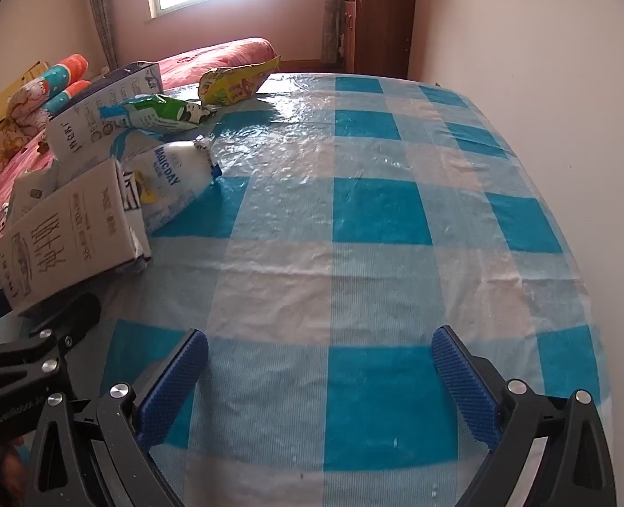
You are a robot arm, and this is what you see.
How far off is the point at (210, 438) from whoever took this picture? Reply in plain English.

The depth of the point at (210, 438) is 9.4 cm.

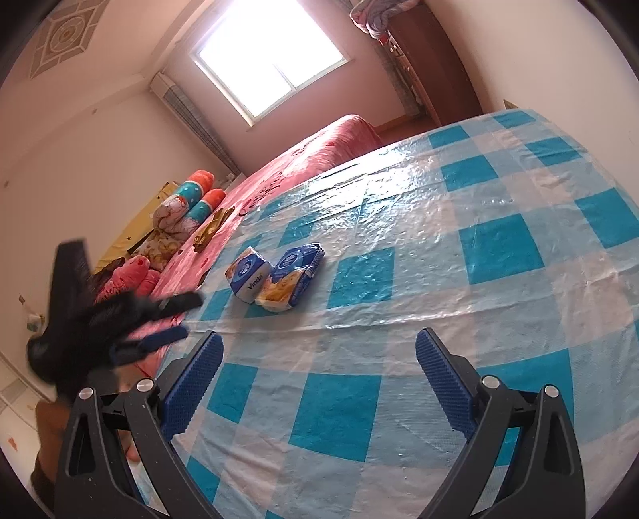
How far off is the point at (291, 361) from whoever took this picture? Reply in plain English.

The depth of the point at (291, 361) is 18.4 cm.

